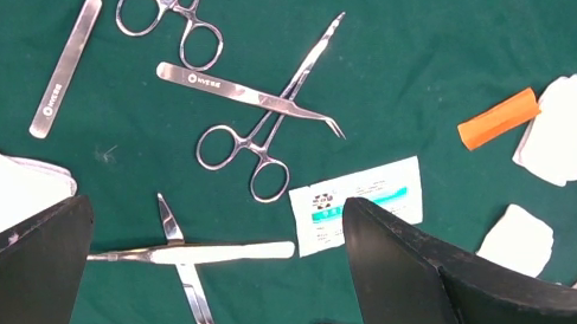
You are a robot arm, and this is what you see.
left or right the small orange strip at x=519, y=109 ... Right
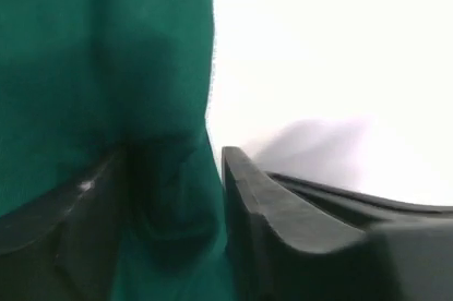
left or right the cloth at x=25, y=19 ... Left
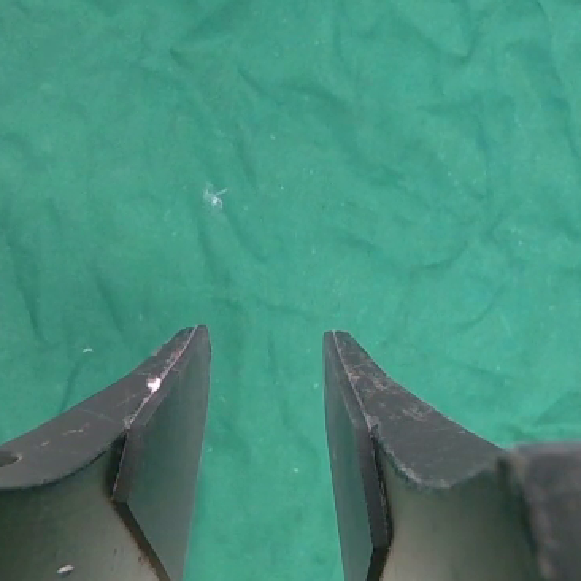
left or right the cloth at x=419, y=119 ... Right
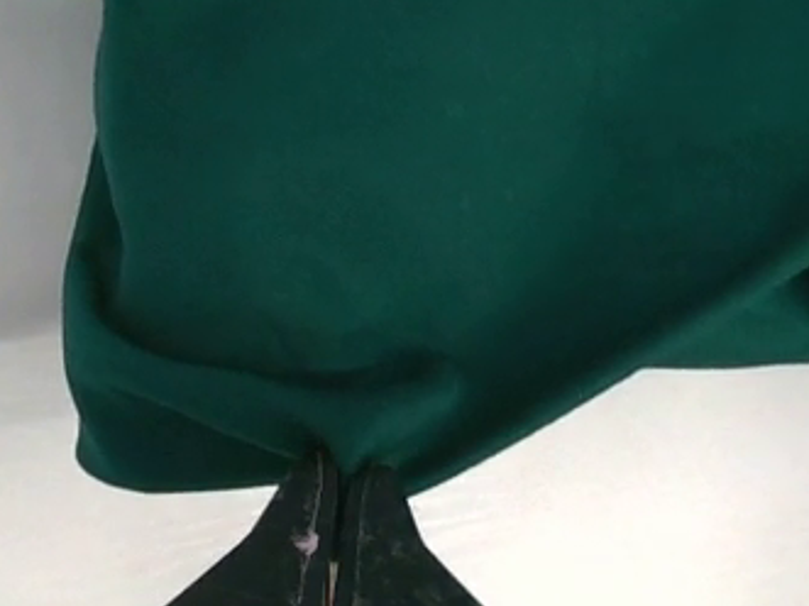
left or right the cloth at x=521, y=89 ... Right
